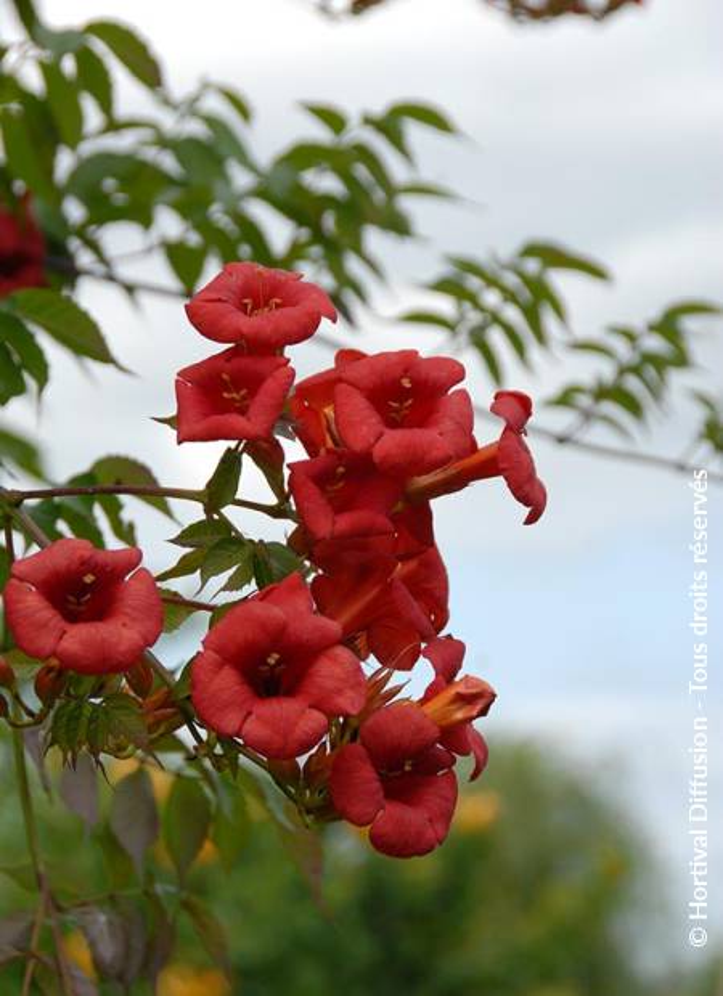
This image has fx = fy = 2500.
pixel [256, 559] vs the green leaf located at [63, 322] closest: pixel [256, 559]
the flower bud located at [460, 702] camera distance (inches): 38.2
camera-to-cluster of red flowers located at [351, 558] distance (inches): 38.1
